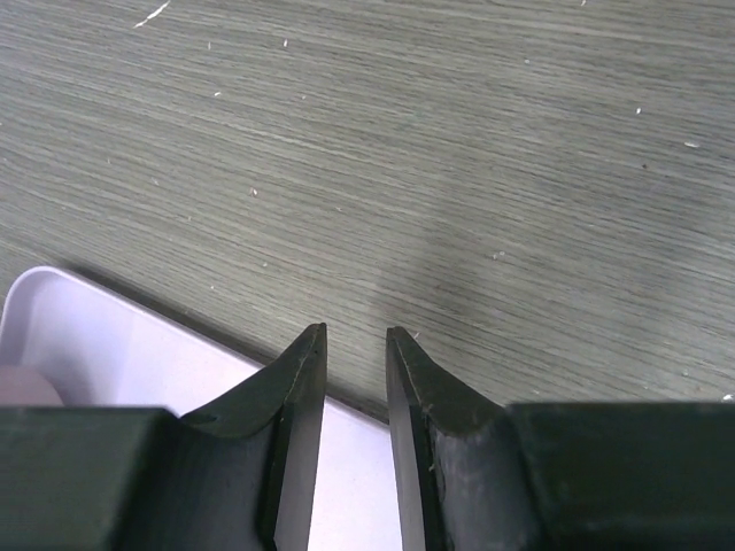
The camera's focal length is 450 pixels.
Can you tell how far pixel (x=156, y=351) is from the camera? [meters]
Around 0.237 meters.

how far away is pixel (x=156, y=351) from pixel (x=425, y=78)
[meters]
Just about 0.189 meters.

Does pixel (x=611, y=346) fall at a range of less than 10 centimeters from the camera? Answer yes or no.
No.

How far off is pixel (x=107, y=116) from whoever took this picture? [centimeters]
Maybe 24.6 centimeters.

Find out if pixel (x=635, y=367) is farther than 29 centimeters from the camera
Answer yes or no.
No.

